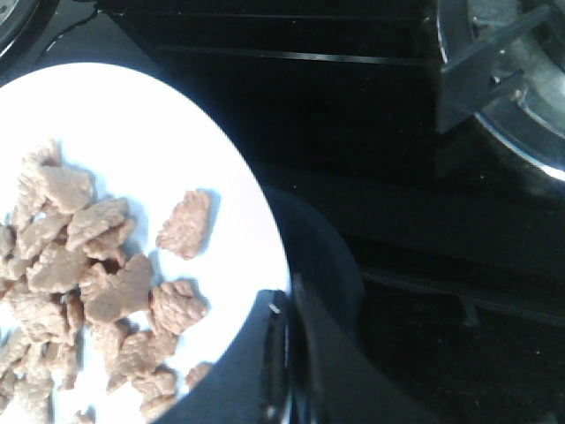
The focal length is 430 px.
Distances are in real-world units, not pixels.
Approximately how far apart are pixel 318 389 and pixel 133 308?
0.088 m

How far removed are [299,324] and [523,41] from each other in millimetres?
159

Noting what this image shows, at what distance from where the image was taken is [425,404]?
6.71 inches

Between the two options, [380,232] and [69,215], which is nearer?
[69,215]

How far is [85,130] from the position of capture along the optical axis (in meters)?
0.148

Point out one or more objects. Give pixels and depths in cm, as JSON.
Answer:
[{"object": "plate", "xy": [133, 116], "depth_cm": 13.2}, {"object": "meat", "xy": [107, 283], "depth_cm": 14.1}]

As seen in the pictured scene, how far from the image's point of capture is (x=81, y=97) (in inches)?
5.40

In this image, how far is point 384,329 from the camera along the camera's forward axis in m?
0.182

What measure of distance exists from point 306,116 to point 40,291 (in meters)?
0.137

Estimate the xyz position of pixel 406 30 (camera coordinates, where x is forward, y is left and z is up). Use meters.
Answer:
(0.211, -0.061, 0.082)

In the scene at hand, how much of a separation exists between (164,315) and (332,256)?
0.080 metres

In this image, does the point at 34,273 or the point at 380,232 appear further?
the point at 380,232

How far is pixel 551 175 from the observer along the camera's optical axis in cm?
17.5

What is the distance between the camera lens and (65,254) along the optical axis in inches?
5.74

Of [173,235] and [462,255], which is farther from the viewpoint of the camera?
[462,255]

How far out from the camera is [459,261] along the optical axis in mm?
179

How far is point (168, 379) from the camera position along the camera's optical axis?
0.135 metres

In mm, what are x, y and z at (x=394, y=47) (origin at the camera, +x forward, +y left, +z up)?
(211, -55, 74)
